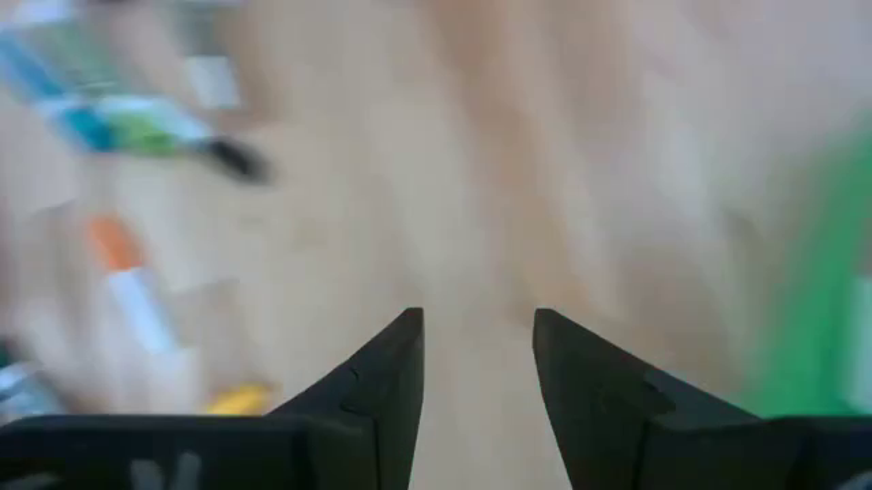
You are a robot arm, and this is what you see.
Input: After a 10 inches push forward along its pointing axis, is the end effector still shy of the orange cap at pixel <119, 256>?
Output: no
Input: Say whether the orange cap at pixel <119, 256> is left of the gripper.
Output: yes
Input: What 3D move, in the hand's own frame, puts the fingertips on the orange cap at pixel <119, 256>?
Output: 7.7 inches left, then 1.5 inches down, then 5.5 inches forward
